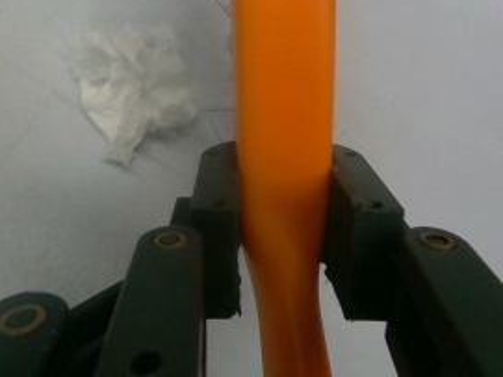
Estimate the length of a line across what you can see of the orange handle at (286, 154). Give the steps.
Physical span ≈ 2.1 cm
Edges: (236, 154), (331, 154)
Span in the image = 331 - 236 = 95 px
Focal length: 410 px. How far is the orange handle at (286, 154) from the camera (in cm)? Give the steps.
Distance = focal length × physical span / span in the image = 410 × 2.1 / 95 = 9.1 cm
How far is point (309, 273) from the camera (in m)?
0.093
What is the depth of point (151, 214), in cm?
17.0
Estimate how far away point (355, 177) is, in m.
0.088
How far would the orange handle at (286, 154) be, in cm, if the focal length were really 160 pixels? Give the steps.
Distance = focal length × physical span / span in the image = 160 × 2.1 / 95 = 3.5 cm
